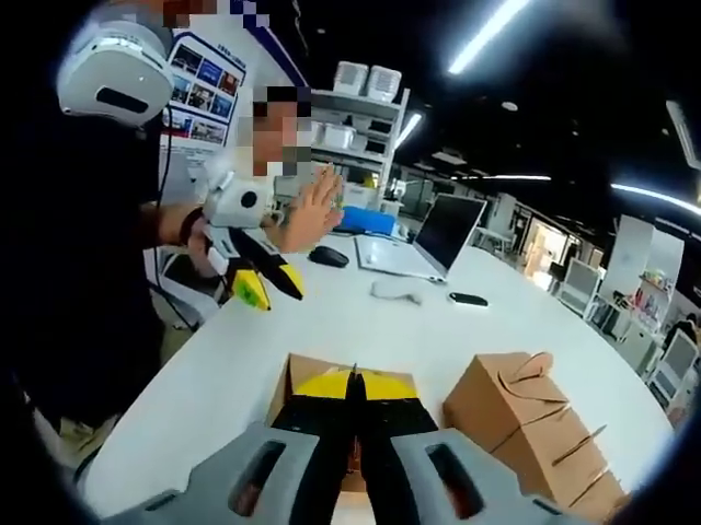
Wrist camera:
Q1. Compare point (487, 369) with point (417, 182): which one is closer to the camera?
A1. Point (487, 369) is nearer.

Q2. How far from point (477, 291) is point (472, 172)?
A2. Roughly 518.6 centimeters in a straight line.

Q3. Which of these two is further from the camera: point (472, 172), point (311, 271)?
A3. Point (472, 172) sits farther back.

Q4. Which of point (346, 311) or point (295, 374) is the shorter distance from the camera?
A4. That's point (295, 374).

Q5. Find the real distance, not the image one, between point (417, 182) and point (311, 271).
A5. Around 532.1 centimeters, point to point.

